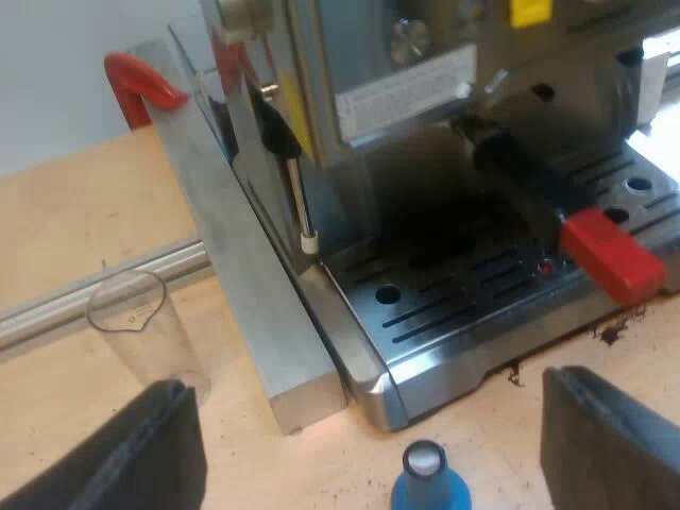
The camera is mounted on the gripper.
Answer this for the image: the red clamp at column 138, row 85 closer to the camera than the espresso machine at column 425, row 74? no
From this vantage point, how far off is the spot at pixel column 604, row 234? 29.4 centimeters
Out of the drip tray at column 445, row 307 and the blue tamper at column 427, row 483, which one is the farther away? the drip tray
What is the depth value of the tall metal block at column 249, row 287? 50.1 centimeters
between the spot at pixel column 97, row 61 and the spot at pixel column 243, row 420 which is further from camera the spot at pixel column 97, row 61
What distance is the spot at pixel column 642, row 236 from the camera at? 47.0 centimeters
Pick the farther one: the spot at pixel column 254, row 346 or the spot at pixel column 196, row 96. the spot at pixel column 196, row 96
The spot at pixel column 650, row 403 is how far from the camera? 44.4 centimeters
